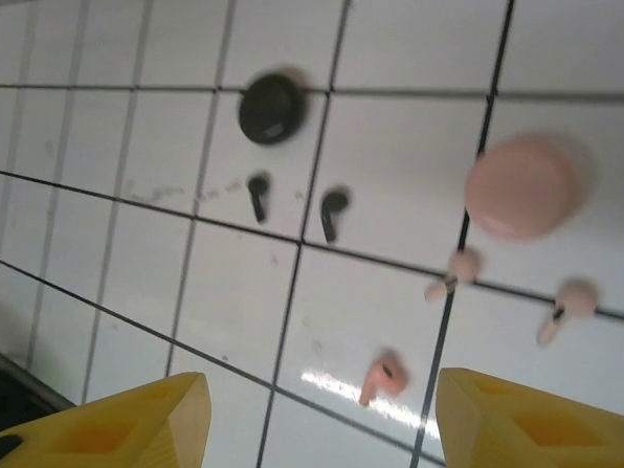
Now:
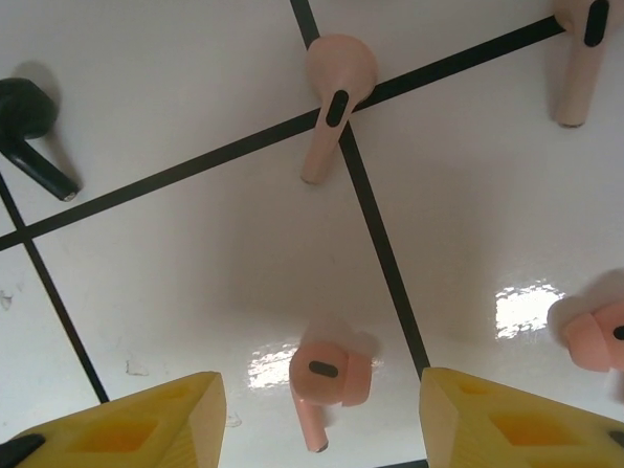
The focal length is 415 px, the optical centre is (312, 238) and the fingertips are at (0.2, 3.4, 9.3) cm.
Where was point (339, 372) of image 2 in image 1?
[392, 376]
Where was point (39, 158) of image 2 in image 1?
[329, 221]
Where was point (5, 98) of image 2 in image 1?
[333, 196]
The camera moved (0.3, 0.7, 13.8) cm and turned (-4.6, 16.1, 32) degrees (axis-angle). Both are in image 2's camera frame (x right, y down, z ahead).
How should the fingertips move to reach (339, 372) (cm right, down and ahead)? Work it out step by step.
Match in image 1: (392, 376)
Lens distortion: small
Without the rotation = (392, 376) rotated by (4.6, -16.1, -32) degrees = (328, 309)
Disparity in y = 309 − 372 = -63 px
Pixels from centre = 309 − 238 = 71 px
Depth = (focal length × move down − pixels from centre × move ahead) ÷ disparity = (415 × 0.7 − 71 × 13.8) ÷ (-63) = (290.5 − 979.8) ÷ (-63) = -689.3 ÷ (-63) = 10.9 cm
Right of the camera = (x − centre x) × depth ÷ focal length = (339 − 312) × 10.9 ÷ 415 = 0.7 cm
Down from the camera = (y − centre y) × depth ÷ focal length = (372 − 238) × 10.9 ÷ 415 = 3.5 cm
From the fingertips = (right, down, depth) − fingertips = (0.7, 3.5, 10.9) − (0.2, 3.4, 9.3) = (0.5, 0.1, 1.6) cm
Between the fingers? maybe
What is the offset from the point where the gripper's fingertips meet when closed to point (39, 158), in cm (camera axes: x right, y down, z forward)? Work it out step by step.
Match in image 1: (329, 221)
Lens distortion: small
Without the rotation = (329, 221) rotated by (4.6, -16.1, -32) degrees = (195, 214)
Disparity in x = 195 − 39 = 156 px
Pixels from centre = 195 − 312 = -117 px
Depth = (focal length × move right − pixels from centre × move ahead) ÷ disparity = (415 × 0.3 − (-117) × 13.8) ÷ 156 = (124.5 − (-1614.6)) ÷ 156 = 1739.1 ÷ 156 = 11.1 cm
Right of the camera = (x − centre x) × depth ÷ focal length = (39 − 312) × 11.1 ÷ 415 = -7.3 cm
Down from the camera = (y − centre y) × depth ÷ focal length = (158 − 238) × 11.1 ÷ 415 = -2.1 cm
From the fingertips = (right, down, depth) − fingertips = (-7.3, -2.1, 11.1) − (0.2, 3.4, 9.3) = (-7.5, -5.5, 1.8) cm
Between the fingers? no
